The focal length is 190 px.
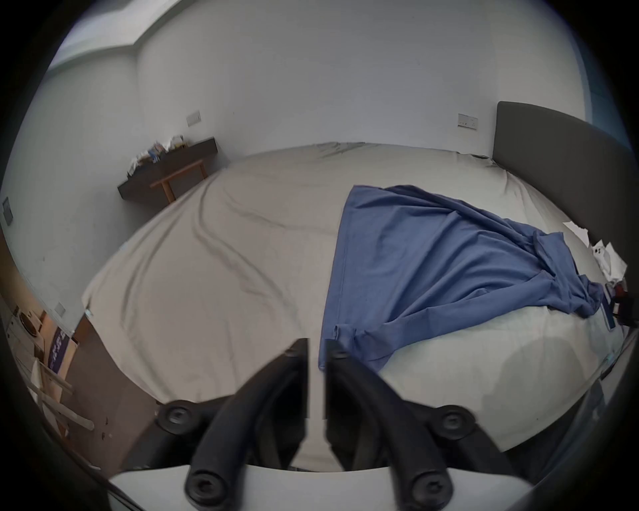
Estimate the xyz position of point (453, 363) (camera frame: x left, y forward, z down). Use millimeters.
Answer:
(-150, 156, 120)

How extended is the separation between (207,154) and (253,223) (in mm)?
1378

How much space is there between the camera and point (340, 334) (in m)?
0.199

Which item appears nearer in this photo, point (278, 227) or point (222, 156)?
point (278, 227)

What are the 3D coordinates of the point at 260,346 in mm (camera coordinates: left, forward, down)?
(72, 207, 109)

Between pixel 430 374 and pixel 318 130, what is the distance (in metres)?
1.447

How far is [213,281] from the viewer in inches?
11.72

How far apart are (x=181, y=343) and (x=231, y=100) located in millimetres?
1661

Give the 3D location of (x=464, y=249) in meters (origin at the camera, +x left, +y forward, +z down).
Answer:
(-0.252, 0.268, -0.013)

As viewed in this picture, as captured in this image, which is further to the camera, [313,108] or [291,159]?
[313,108]

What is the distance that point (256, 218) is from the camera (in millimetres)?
449

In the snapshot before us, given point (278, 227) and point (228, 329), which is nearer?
point (228, 329)

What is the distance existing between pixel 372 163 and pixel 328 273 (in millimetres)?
667

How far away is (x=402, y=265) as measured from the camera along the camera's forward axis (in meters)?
0.267

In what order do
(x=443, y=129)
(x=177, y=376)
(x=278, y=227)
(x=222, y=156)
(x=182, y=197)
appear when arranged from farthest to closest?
1. (x=222, y=156)
2. (x=443, y=129)
3. (x=182, y=197)
4. (x=278, y=227)
5. (x=177, y=376)

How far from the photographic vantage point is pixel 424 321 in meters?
0.191

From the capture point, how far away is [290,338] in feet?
0.692

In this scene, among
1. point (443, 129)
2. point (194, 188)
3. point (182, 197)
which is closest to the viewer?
point (182, 197)

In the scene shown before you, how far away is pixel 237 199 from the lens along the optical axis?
57.3 cm

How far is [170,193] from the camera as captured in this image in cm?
94.6

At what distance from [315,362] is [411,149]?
125.3cm

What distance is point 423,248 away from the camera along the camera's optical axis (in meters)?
0.272

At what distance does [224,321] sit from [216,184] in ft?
2.646
